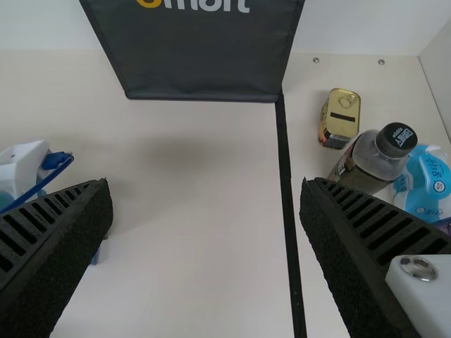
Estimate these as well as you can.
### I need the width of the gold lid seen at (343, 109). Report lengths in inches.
2.2

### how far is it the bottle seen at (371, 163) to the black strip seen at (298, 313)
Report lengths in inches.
9.1

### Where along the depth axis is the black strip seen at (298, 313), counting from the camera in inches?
15.3

